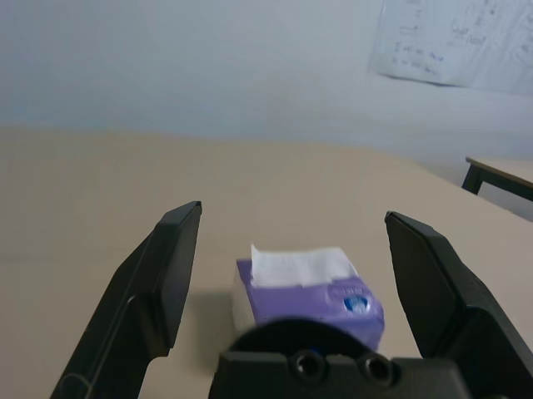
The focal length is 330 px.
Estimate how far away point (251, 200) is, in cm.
58.3
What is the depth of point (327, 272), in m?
0.302
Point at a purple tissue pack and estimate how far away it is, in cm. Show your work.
Position in the image: (343, 303)
Edges: (233, 293), (383, 315)
Span in the image = sqrt((383 - 233)**2 + (315 - 293)**2) = 152 px
Actual span ~ 13.4 cm
Depth = focal length * actual span / span in the image = 330 * 13.4 / 152 = 29.1 cm
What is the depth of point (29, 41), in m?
0.792
